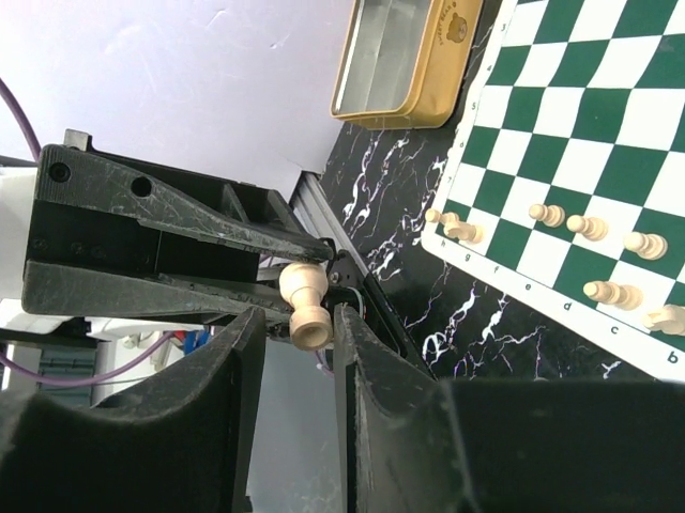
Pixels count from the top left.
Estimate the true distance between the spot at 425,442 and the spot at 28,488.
3.3 centimetres
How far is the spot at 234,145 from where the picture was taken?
71.3 centimetres
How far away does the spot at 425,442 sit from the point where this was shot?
4.3 centimetres
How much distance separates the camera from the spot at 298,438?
65.6 centimetres
